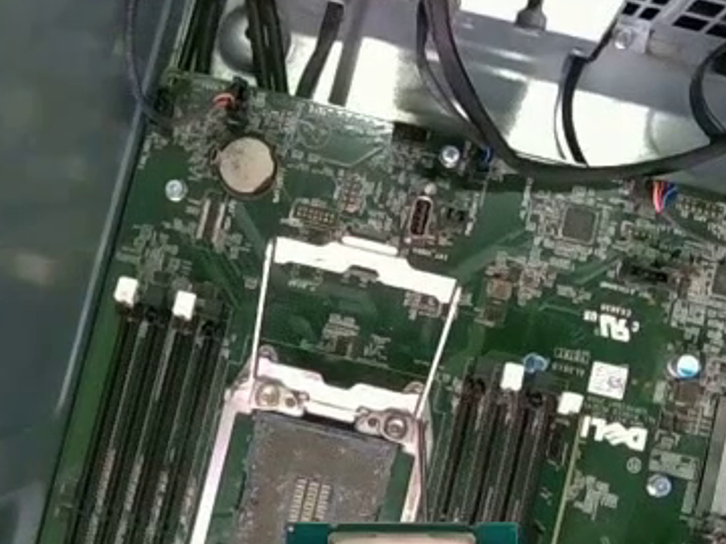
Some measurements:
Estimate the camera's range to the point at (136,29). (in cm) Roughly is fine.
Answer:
27
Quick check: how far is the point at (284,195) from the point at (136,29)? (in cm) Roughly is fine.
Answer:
7
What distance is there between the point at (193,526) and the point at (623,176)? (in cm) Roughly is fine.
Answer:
20
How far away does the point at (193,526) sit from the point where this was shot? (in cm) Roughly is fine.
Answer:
28
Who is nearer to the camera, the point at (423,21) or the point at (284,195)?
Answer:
point at (423,21)
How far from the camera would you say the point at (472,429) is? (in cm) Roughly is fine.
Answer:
28
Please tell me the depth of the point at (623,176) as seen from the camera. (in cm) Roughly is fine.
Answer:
29
